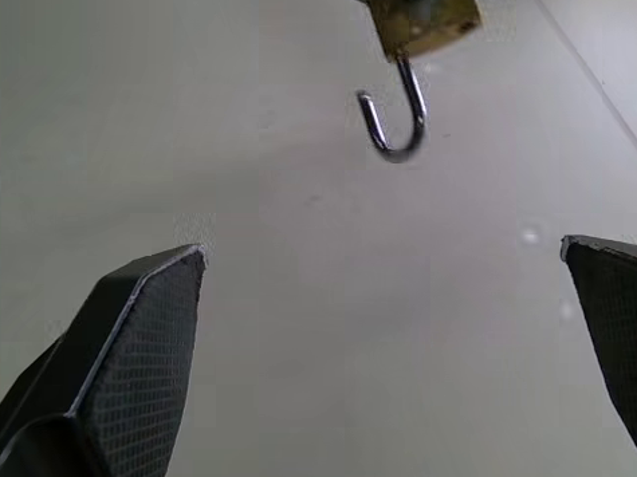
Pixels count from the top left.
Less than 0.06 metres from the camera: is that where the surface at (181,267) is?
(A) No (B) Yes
(A) No
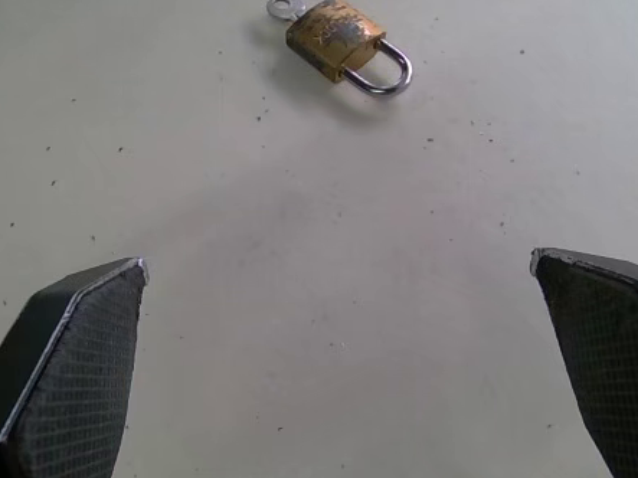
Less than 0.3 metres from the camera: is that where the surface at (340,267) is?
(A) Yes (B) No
(A) Yes
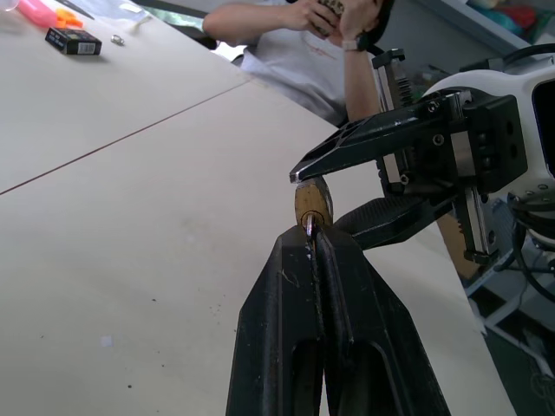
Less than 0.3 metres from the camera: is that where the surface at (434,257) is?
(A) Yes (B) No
(B) No
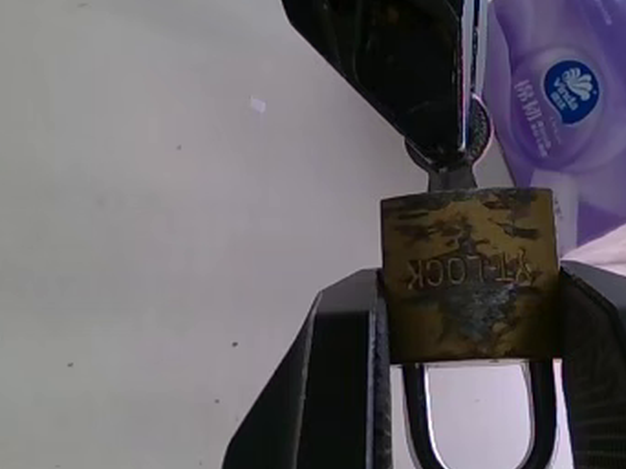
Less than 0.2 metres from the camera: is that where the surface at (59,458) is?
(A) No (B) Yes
(B) Yes
